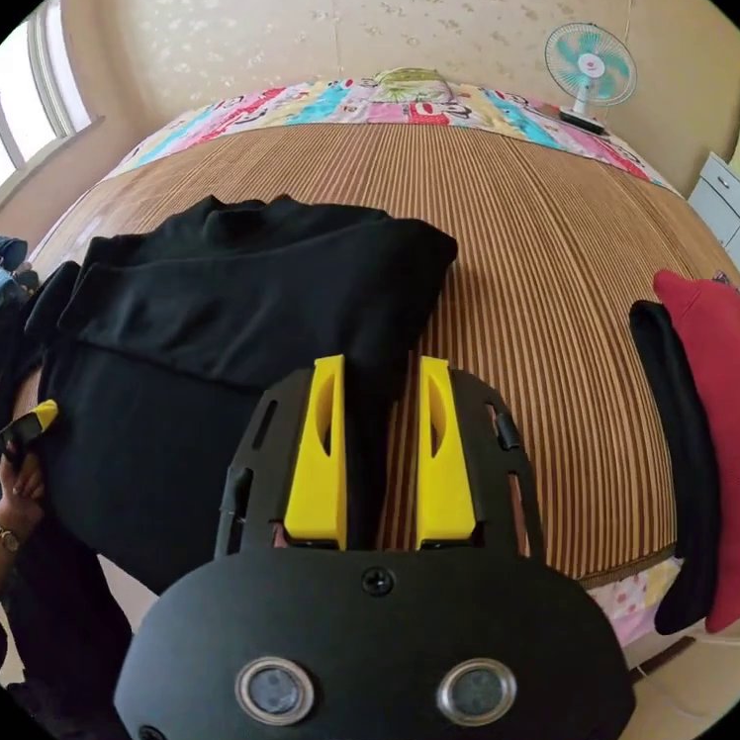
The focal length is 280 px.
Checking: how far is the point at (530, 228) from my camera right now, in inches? Around 13.4 in.
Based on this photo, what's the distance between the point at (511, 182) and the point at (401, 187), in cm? Close to 22.3 cm.
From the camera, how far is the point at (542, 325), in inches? Estimated at 10.3 in.
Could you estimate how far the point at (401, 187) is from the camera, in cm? Roughly 39.3 cm from the viewpoint.
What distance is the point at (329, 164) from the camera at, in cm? Close to 45.0 cm.
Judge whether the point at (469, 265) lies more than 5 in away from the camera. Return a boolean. True
